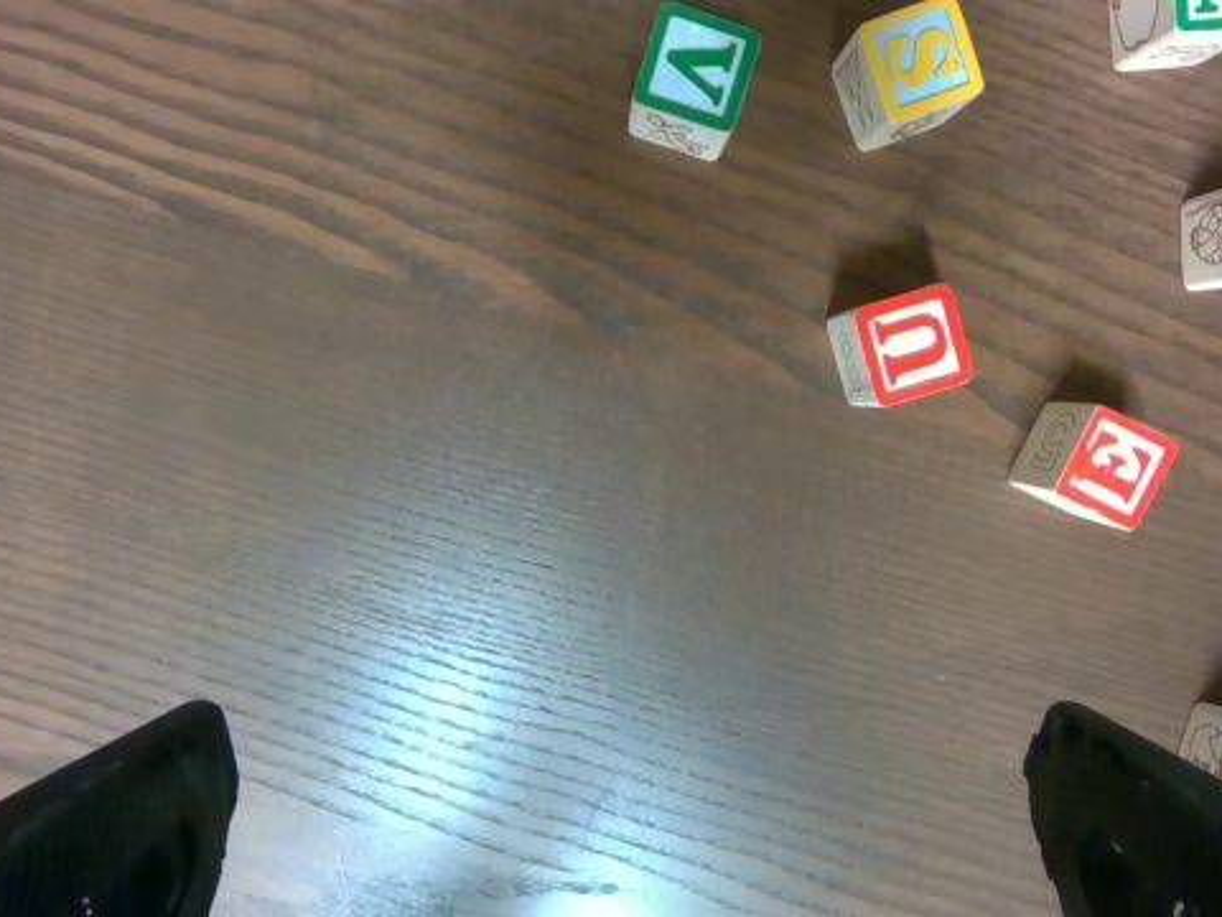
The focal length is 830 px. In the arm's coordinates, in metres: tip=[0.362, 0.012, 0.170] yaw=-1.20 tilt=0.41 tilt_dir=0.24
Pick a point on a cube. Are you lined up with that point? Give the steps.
Cube: at (905, 64)
Going straight down, the gripper lands at: (593, 533)
Gap right in the picture ~ 0.088 m
Gap up in the picture ~ 0.140 m
Picture right, in the arm's axes = (cos(yaw), sin(yaw)) = (cos(-1.20), sin(-1.20)) = (0.362, -0.932)
Picture up, in the arm's axes = (-sin(yaw), cos(yaw)) = (0.932, 0.362)
Move = gap right * picture right + gap up * picture up = 0.088 * (0.362, -0.932) + 0.140 * (0.932, 0.362) = (0.162, -0.031) m
Goal = tip + move = (0.362, 0.012) + (0.162, -0.031) = (0.524, -0.019) m
Distance to move = sqrt(0.162**2 + (-0.031)**2) = 0.165 m
Lined up (within 0.02 m)? 0.165 >= 0.02, so no
